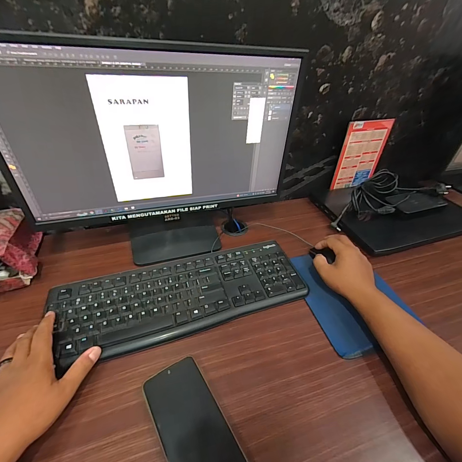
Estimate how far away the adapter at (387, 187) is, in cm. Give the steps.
Opposite edges: (338, 215), (448, 189)
True size ≈ 30.6 cm
Size in the image = √((448 - 338)² + (215 - 189)²) = 113 px
Focal length ≈ 250 px
Distance from the camera = focal length × true size / size in the image = 250 × 30.6 / 113 = 67.7 cm
